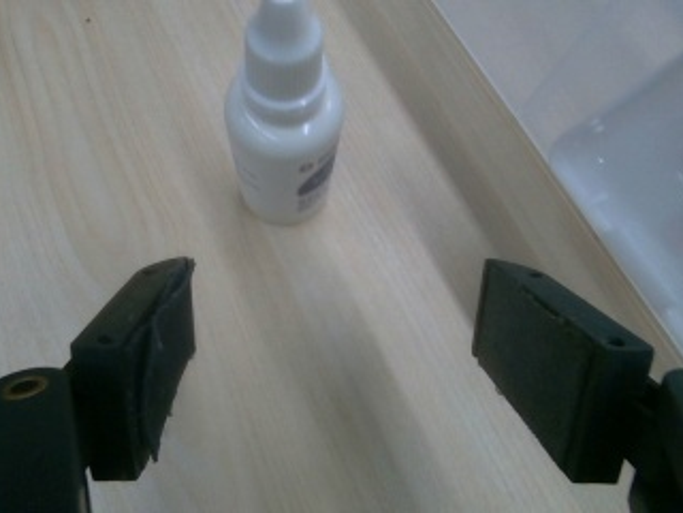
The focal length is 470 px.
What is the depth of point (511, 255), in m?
0.158
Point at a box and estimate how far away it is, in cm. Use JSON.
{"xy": [652, 161], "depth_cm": 10.1}
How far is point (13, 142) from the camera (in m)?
0.167
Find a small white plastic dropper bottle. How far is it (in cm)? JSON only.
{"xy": [284, 118], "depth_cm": 10.6}
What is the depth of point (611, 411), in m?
0.069
